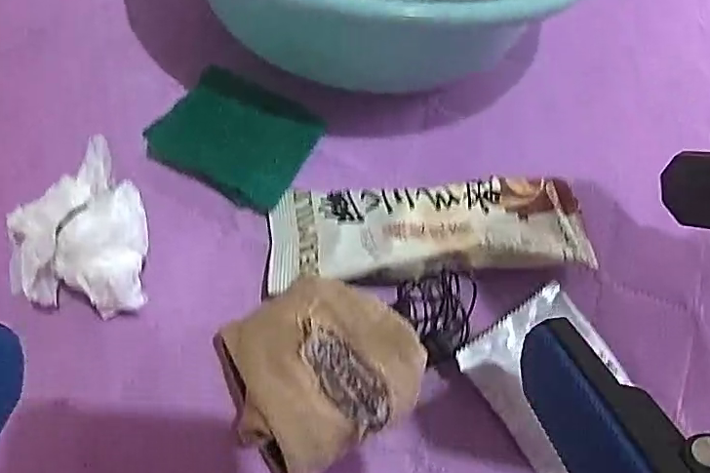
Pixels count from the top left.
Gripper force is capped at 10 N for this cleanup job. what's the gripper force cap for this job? The gripper force is capped at 10 N.
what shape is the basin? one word Round
The long snack packet at (425, 234): how wide? About 3.8 centimetres across.
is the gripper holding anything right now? No, the jaws are open and it doesn't appear to be holding anything.
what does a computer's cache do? It keeps frequently used data close at hand so it can be accessed faster.
For the log: distance between the long snack packet at (425, 234) and the crumpled white tissue at (77, 245)? Estimated: 14.4 centimetres.
In this image, which is closer: the white snack packet at (502, 372) or the long snack packet at (425, 234)? the white snack packet
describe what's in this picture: A robot gripper is over a purple surface with a crumpled white tissue, a green pad, two wrappers, a folded tan item, a dark wiry tangle and part of a light teal basin.
